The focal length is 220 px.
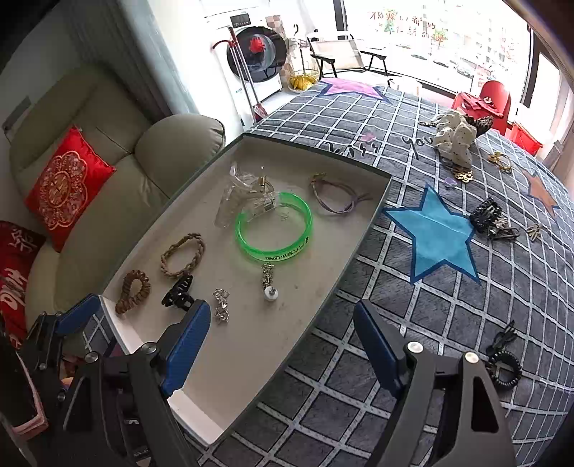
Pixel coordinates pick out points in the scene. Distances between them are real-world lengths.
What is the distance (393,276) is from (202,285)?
18.3 centimetres

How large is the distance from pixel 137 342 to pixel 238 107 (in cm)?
133.9

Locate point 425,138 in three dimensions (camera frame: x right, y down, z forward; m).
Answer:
(0.235, -0.174, 0.271)

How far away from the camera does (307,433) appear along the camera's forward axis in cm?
12.7

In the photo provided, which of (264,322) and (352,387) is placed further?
(264,322)

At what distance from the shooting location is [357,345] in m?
0.159

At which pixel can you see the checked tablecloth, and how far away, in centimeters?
[448,286], 16.2 centimeters

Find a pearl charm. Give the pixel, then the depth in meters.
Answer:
(270,283), 0.196 meters

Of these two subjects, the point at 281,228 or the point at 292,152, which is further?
the point at 292,152

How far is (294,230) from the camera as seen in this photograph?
221 millimetres

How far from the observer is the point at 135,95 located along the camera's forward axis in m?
0.664

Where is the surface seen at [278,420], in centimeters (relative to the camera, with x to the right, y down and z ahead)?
(-0.2, 14.1, 13.7)

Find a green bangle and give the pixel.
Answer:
(275, 228)

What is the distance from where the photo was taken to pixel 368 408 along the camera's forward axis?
0.129 metres

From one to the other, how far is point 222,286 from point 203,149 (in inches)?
16.62

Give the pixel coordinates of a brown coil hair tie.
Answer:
(133,290)

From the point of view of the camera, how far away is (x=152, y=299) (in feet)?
0.693

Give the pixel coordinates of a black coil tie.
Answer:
[503,363]

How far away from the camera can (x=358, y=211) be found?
0.712 feet

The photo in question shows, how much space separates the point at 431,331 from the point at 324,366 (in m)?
0.098

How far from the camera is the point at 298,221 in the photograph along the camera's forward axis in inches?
8.83

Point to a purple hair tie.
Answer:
(337, 198)

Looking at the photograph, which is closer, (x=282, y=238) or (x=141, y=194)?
(x=282, y=238)
